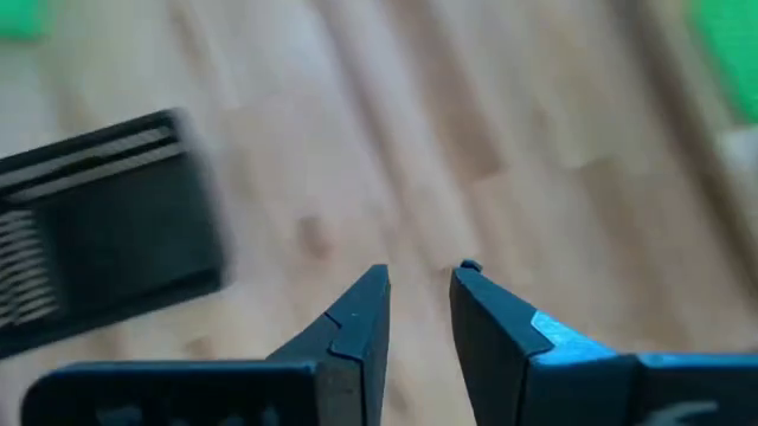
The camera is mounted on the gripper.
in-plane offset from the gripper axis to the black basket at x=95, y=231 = left by 221 mm, down by 52 mm
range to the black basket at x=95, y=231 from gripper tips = 276 mm
